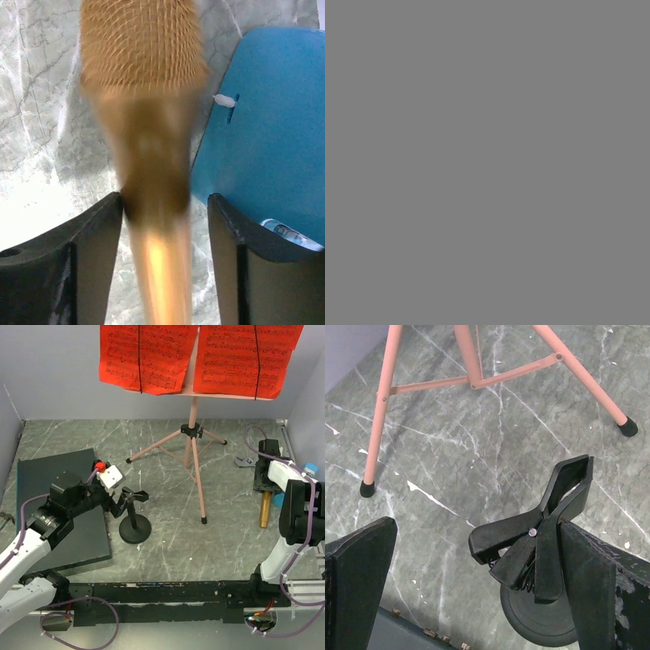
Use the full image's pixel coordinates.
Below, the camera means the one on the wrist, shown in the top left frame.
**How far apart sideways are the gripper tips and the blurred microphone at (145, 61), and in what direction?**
0.3 inches to the left

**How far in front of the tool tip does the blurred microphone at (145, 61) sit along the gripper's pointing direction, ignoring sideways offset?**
1.0 inches

